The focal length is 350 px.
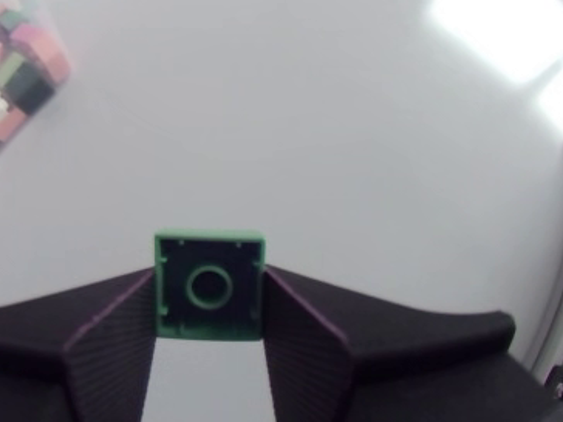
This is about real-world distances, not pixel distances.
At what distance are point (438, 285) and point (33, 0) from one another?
1.137 ft

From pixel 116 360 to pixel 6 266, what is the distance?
0.756ft

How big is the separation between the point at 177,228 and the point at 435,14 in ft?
1.061

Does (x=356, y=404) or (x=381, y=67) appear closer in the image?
(x=356, y=404)

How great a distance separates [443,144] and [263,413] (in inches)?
9.60

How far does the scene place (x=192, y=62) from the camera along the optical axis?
0.256 m

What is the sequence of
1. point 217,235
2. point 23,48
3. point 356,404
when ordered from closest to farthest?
point 356,404 < point 217,235 < point 23,48

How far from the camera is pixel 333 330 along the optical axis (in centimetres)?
5.5

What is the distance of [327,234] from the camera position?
0.793 ft

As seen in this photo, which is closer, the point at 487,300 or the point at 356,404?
the point at 356,404

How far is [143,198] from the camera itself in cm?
23.1

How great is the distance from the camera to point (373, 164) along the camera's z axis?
0.838 feet

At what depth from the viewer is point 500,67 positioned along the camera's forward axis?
29.6 centimetres

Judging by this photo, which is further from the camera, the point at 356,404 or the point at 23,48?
the point at 23,48

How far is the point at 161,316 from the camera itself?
0.095 meters

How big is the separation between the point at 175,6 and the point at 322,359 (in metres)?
0.311

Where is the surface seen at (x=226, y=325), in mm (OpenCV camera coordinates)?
(-15, 34, 98)

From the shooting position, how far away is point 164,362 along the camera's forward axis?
0.697 feet

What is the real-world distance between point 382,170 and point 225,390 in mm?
191

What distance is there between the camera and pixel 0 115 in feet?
0.642

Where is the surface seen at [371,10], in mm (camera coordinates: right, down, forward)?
(95, -185, 287)

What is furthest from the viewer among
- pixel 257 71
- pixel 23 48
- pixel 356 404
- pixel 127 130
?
pixel 257 71

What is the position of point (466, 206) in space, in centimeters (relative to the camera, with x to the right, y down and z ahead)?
(15.2, -0.1, 25.9)
